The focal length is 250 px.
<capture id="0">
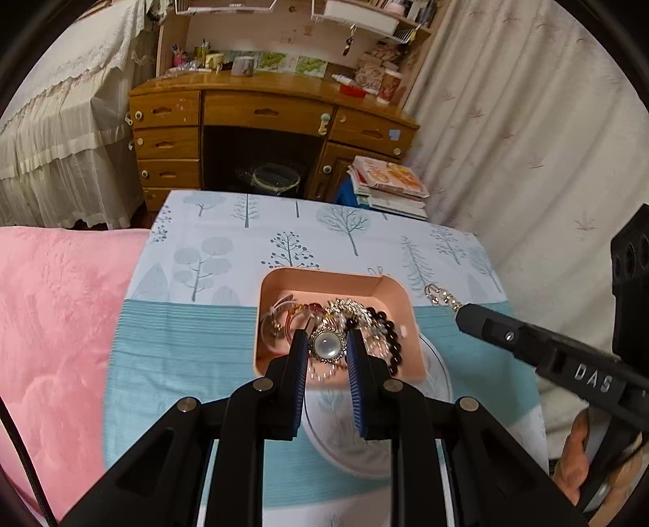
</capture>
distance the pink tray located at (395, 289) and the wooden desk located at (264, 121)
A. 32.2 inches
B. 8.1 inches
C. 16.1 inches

A.

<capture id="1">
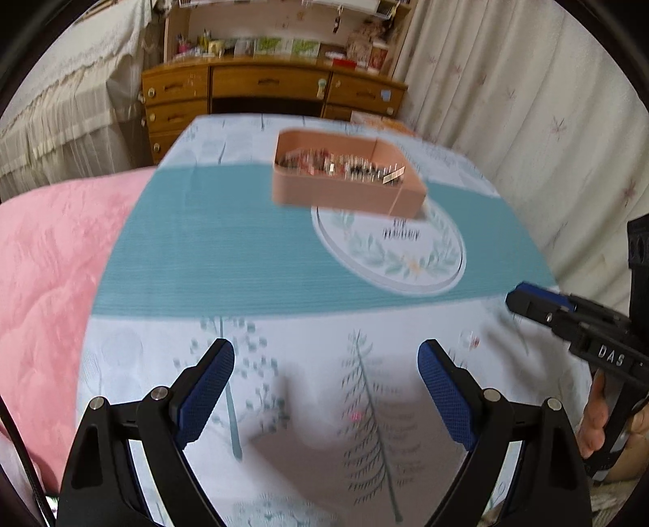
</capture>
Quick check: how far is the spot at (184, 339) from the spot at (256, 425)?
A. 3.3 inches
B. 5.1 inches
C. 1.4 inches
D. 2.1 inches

A.

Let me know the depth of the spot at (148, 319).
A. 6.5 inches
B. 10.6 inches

A.

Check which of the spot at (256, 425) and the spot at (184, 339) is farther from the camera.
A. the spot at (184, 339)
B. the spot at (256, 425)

A.

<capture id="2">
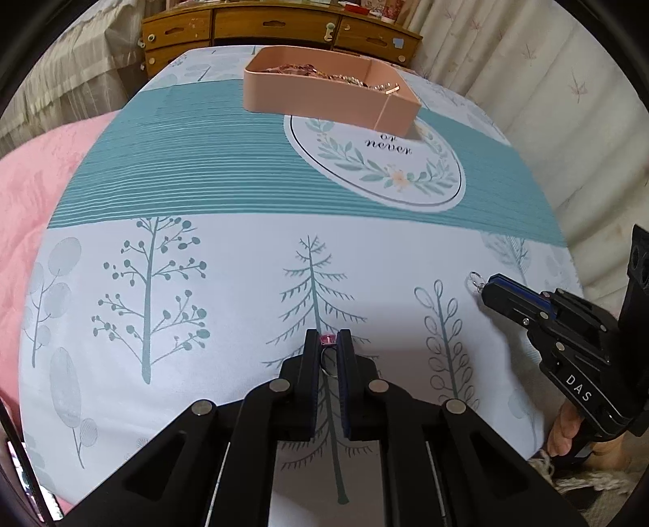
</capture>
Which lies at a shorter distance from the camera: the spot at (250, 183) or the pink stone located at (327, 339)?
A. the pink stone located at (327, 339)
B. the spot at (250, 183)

A.

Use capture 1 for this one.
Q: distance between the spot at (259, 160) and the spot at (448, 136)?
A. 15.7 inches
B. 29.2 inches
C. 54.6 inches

B.

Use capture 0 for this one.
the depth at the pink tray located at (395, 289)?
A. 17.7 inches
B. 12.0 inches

B.

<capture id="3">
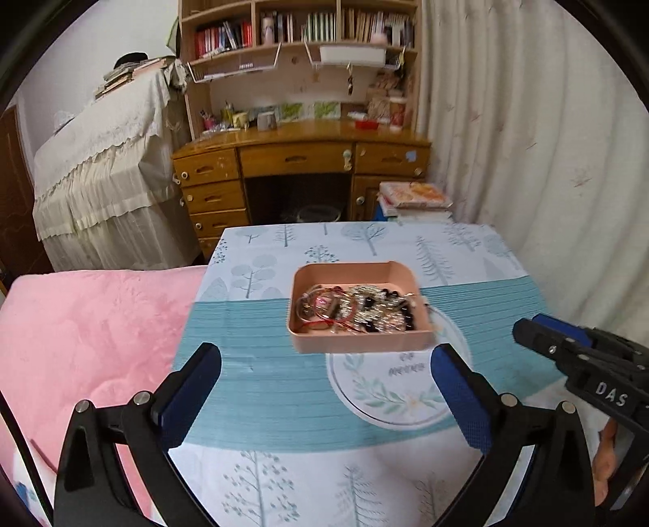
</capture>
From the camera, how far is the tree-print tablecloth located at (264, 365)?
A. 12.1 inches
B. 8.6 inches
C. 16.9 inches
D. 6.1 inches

A.

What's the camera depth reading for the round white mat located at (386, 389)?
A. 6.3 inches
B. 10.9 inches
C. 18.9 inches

B.

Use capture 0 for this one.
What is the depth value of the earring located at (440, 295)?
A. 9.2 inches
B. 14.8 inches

B.

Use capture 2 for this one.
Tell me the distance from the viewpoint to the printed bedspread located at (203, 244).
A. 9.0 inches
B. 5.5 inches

B.

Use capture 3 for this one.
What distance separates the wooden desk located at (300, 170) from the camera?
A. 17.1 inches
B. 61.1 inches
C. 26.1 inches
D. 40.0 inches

D.

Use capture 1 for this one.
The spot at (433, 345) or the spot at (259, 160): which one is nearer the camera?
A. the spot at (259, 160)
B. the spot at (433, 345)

B.

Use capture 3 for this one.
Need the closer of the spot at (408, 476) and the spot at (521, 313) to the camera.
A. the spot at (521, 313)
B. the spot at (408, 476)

B.

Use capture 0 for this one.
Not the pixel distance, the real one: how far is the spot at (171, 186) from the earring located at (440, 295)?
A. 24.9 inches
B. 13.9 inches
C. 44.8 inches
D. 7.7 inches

C.

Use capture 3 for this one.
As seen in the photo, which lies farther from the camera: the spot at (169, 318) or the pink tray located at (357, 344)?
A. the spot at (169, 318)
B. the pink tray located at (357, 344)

A.

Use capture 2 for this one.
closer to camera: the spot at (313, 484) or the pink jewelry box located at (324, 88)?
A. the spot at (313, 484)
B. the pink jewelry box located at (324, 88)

A.

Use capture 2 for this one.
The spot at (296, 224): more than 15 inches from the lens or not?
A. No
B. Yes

A.

